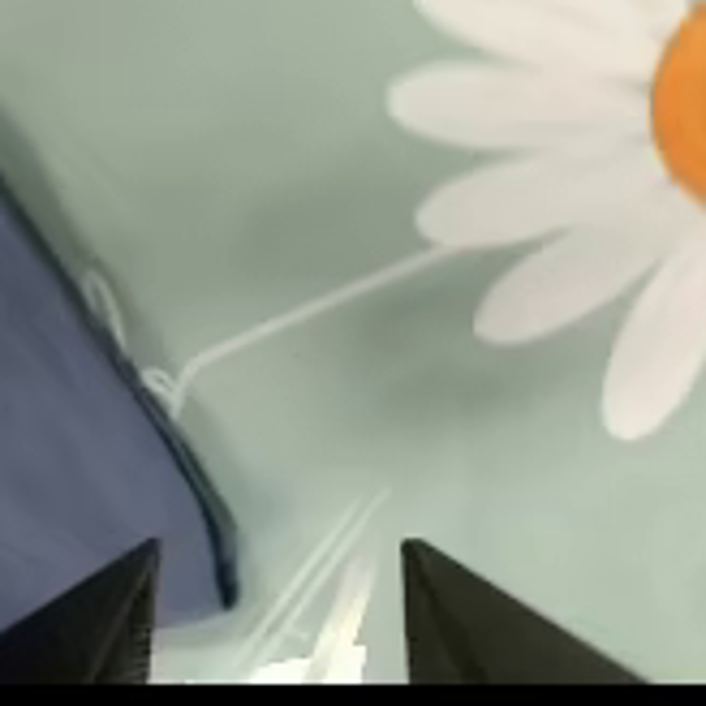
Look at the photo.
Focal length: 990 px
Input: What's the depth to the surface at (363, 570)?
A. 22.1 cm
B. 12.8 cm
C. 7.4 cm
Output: A
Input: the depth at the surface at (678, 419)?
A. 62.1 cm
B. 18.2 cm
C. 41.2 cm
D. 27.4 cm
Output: B
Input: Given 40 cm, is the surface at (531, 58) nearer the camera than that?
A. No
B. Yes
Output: B
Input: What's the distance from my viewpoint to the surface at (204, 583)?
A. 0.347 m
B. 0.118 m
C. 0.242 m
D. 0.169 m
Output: C
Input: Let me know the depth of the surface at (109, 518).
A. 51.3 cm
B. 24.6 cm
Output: B
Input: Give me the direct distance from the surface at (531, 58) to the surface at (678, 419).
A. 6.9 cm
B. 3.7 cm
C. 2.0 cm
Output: A
